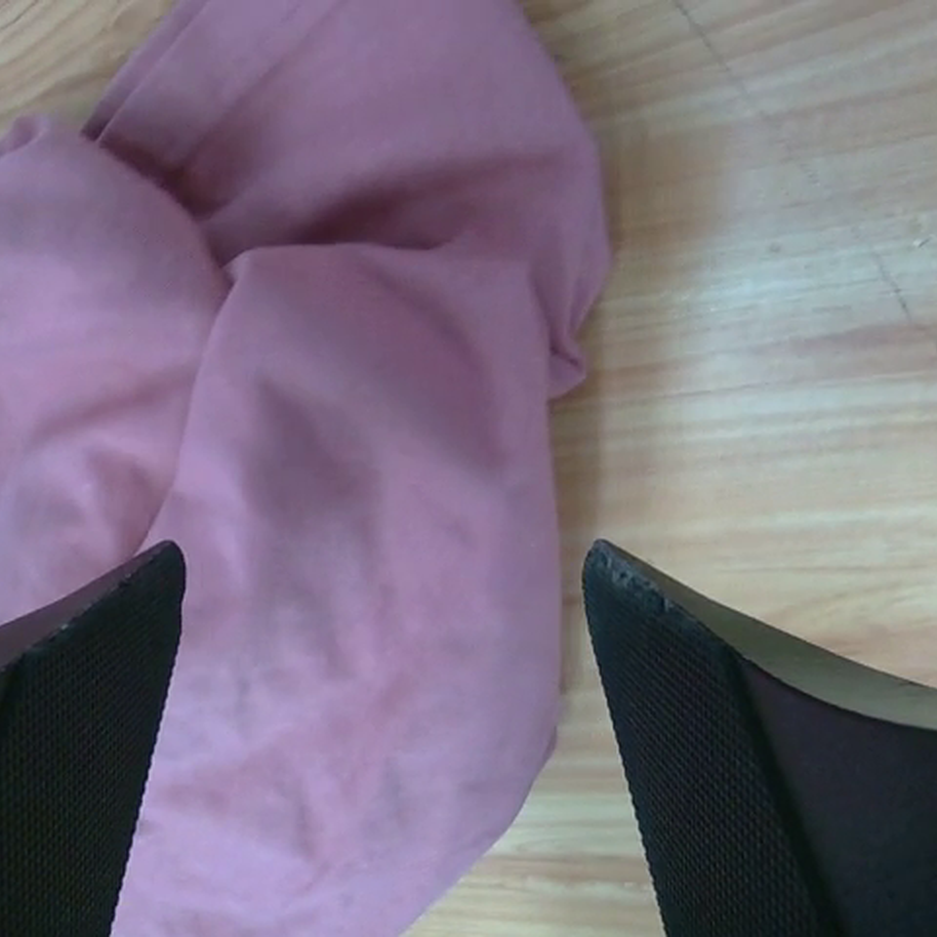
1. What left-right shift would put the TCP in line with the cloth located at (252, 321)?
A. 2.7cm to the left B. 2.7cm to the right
A.
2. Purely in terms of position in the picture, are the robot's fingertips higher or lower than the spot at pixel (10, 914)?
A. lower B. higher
B.
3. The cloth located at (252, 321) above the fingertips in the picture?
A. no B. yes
B.
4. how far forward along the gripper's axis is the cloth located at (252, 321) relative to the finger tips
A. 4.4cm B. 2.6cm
A.
